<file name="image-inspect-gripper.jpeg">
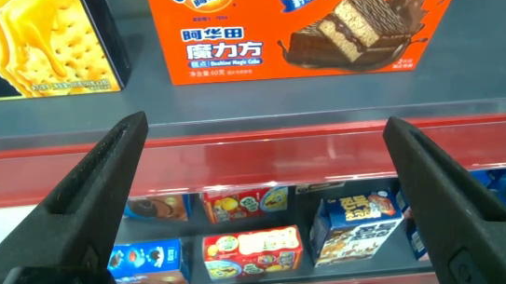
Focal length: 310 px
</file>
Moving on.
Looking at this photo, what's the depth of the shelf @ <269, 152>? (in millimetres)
219 mm.
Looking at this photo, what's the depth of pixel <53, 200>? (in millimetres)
78 mm.
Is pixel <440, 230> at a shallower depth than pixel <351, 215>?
Yes.
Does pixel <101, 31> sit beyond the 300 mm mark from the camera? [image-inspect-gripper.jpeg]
No.
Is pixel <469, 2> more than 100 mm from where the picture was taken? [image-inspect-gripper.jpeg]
Yes.
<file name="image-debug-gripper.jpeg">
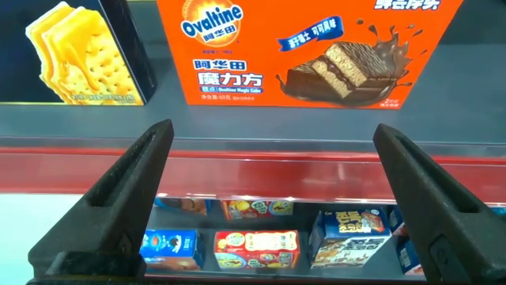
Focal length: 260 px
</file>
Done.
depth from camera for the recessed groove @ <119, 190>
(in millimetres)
84 mm.
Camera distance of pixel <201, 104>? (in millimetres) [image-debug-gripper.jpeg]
244 mm.
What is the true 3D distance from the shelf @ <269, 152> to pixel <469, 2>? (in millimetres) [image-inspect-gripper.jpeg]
270 mm.
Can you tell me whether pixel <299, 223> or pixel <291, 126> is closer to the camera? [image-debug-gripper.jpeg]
Pixel <291, 126>.
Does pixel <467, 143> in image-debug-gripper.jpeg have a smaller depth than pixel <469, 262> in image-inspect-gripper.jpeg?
No.
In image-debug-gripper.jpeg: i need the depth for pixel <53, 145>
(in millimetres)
228 mm.
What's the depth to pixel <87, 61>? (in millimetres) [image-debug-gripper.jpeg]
211 mm.
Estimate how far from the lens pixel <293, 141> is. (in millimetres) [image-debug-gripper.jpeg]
221 mm.
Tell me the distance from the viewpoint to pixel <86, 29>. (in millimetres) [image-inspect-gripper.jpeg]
207 mm.
